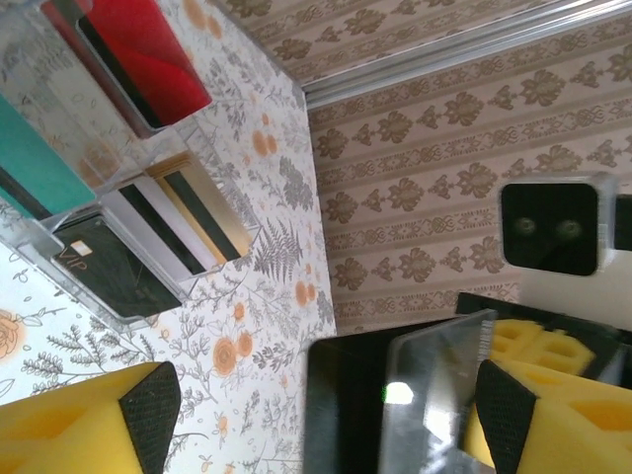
1. Could you check if the red card at column 138, row 54 is to the left or right of the shiny card at column 439, row 390 in this image?
left
2. Say right or left: where are the gripper jaws relative to the dark card marked VIP at column 99, row 261 in the photo?
right
3. Picture-wise, is the dark card marked VIP at column 99, row 261 up or down from the shiny card at column 439, row 390?
up
